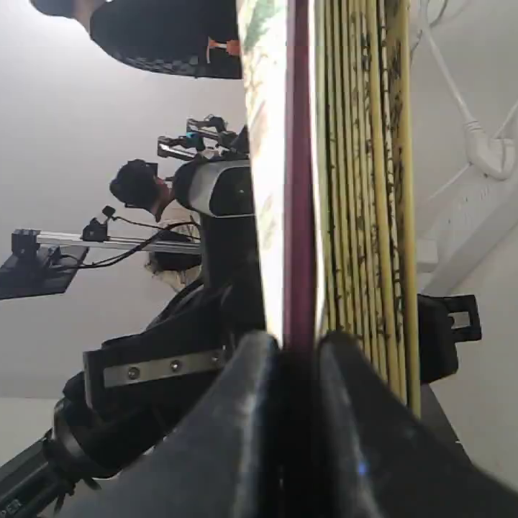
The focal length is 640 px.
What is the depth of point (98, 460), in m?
0.358
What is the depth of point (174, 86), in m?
3.352
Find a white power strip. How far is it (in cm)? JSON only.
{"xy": [493, 202], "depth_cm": 54.6}
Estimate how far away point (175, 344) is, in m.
0.290
